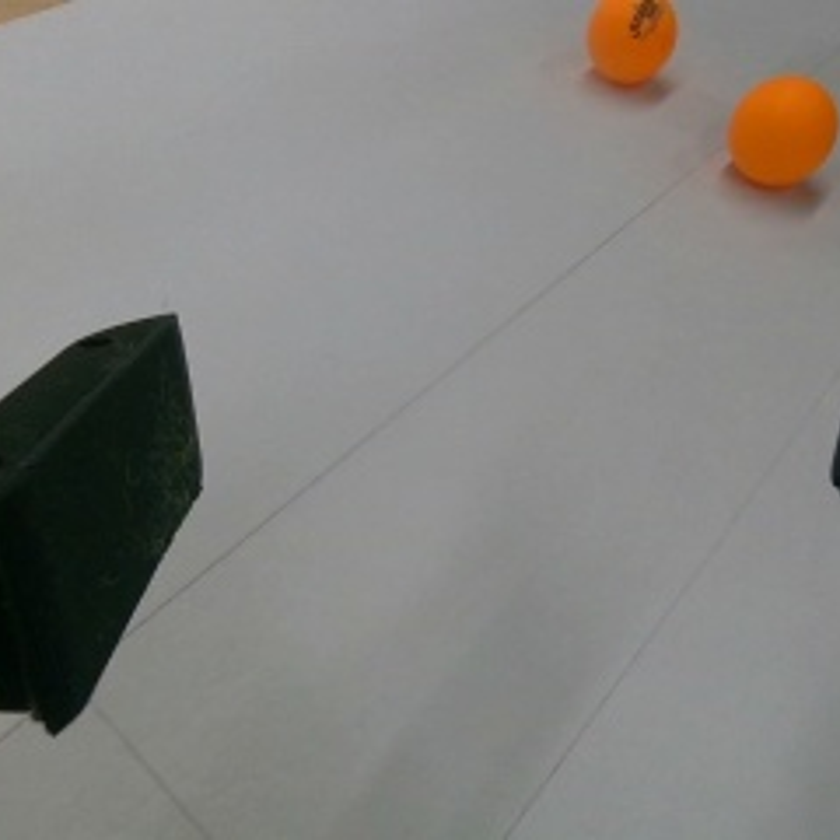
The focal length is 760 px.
What's the z-distance of the orange ball located at column 785, row 117 from the camera?
a) 157 millimeters
b) 281 millimeters
c) 503 millimeters
d) 902 millimeters
Answer: b
Estimate the orange ball located at column 785, row 117's real width, not how big it looks in the image.
a) 13 millimeters
b) 39 millimeters
c) 23 millimeters
d) 7 millimeters
Answer: b
